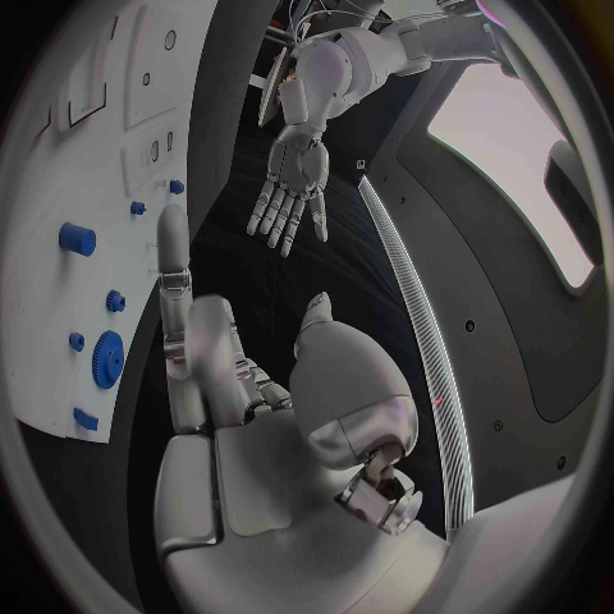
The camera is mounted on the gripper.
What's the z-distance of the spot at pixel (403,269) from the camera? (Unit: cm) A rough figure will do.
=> ~155 centimetres
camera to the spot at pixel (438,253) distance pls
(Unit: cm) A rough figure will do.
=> ~123 centimetres
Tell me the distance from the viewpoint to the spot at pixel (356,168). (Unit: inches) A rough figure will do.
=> ~102 inches
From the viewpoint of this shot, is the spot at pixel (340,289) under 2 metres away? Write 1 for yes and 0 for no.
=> 1
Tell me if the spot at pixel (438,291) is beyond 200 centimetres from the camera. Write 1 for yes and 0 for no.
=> 0
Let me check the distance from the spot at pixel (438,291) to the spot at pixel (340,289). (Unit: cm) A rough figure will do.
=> ~90 centimetres
